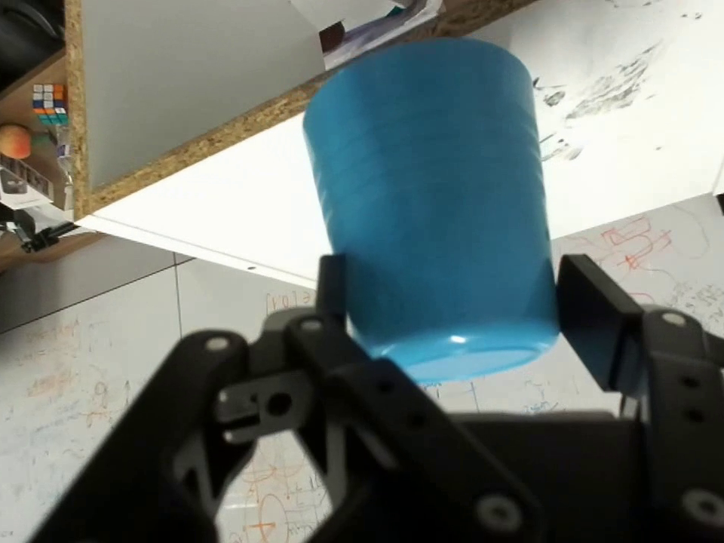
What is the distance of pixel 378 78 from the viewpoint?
156mm

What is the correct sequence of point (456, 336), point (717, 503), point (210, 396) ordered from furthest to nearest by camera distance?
point (456, 336), point (210, 396), point (717, 503)

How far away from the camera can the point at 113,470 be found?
8.2 cm

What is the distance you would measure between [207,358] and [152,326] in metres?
1.599

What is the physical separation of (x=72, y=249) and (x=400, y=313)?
1.883 m

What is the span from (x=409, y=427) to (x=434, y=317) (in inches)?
2.38

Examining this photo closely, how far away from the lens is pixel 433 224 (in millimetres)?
146

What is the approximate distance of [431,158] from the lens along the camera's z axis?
0.490 feet

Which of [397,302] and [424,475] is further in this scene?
[397,302]

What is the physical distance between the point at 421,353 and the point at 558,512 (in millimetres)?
69

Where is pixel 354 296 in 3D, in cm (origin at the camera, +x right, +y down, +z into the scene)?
(-0.2, 0.7, 15.6)

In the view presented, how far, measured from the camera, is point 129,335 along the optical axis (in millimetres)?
1631

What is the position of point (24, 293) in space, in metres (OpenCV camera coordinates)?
(-1.147, 0.076, 1.884)

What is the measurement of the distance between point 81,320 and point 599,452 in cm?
189.0

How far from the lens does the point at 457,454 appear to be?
0.077m

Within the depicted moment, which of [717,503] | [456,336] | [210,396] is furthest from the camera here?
[456,336]

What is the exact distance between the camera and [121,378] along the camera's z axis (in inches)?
63.83

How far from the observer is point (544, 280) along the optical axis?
15.2cm

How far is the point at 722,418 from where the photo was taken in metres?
0.085

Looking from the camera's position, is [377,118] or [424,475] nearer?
[424,475]

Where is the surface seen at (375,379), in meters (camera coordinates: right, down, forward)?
(0.002, 0.018, 0.093)

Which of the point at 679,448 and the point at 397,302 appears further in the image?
the point at 397,302
